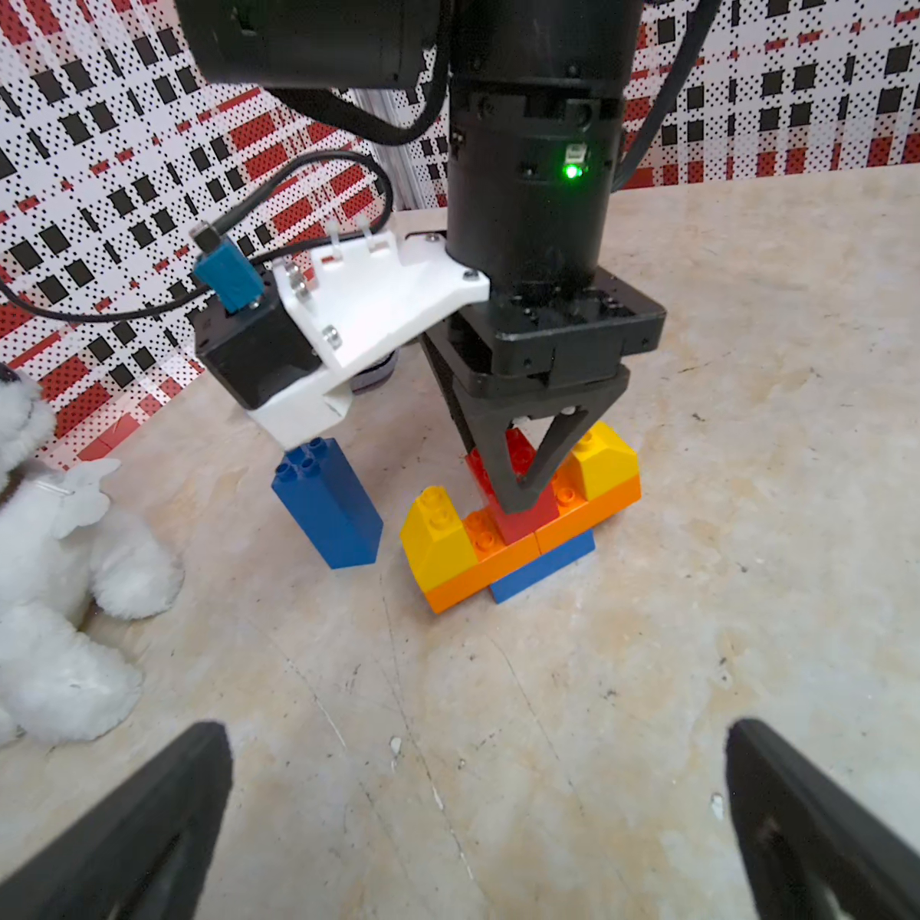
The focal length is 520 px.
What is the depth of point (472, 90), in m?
0.153
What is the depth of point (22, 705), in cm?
28.2
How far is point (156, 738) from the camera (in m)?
0.289
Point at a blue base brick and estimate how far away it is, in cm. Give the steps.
Position in the image: (318, 487)
Endpoints: (300, 525), (362, 488)
Size in the image = sqrt((362 - 300)**2 + (525 - 488)**2) = 72 px
Actual size ~ 4.2 cm
Distance from the camera = focal length * actual size / size in the image = 520 * 4.2 / 72 = 30.3 cm
